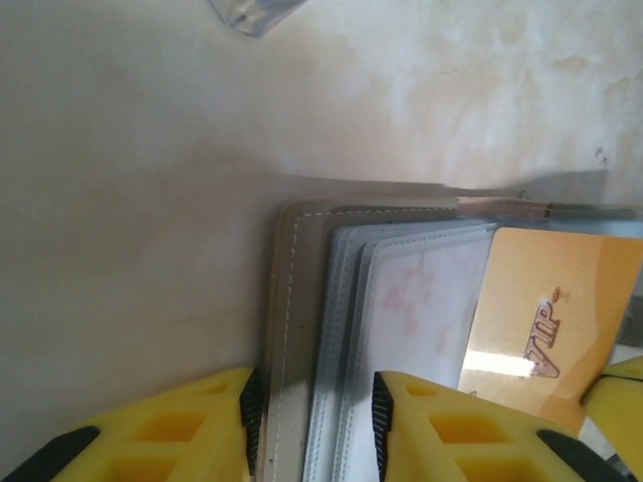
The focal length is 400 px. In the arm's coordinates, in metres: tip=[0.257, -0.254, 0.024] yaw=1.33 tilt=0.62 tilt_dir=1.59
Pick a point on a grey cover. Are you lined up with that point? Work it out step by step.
Grey cover: at (296, 331)
Going straight down, the gripper lands at: (312, 383)
Offset right in the picture: about -0.002 m
Offset up in the picture: about 0.013 m
Picture right, in the arm's axes = (cos(yaw), sin(yaw)) = (cos(1.33), sin(1.33)) = (0.238, 0.971)
Picture up, in the arm's axes = (-sin(yaw), cos(yaw)) = (-0.971, 0.238)
Move = offset right * picture right + offset up * picture up = -0.002 * (0.238, 0.971) + 0.013 * (-0.971, 0.238) = (-0.013, 0.001) m
Target = tip + move = (0.257, -0.254) + (-0.013, 0.001) = (0.244, -0.253) m
Distance to move = sqrt((-0.013)^2 + 0.001^2) = 0.013 m
Lined up (within 0.02 m)? 0.013 < 0.02, so yes
